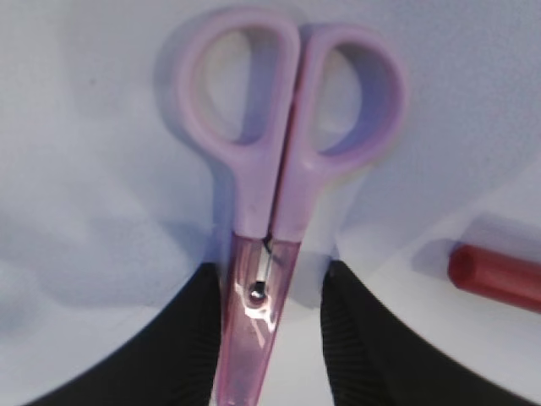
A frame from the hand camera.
Looking at this photo, what's the depth of the surface at 302,355? I need it in centimetres. Round it.
=> The depth is 14 cm.
I need the actual distance from the pink scissors located at 270,194 to the surface at 125,349, not the on-screen one. I need it in centimetres. Round it.
=> I get 5 cm.
Say how far the surface at 297,156 is from the surface at 61,249. I need it in centimetres. Round it.
=> Estimated: 7 cm.
Out of the surface at 125,349 and the surface at 61,249, which is closer in?
=> That's the surface at 125,349.
Would you say the surface at 372,378 is behind the surface at 297,156, depth-wise, from the camera's view? Yes or no?
=> no
Any idea how far the surface at 372,378 is from the surface at 17,65? I need it in centimetres. Round it.
=> That's roughly 10 cm.
Estimate the distance that separates the surface at 302,355 and the surface at 180,36. I need it in centimetres. Round it.
=> Straight line: 10 cm.
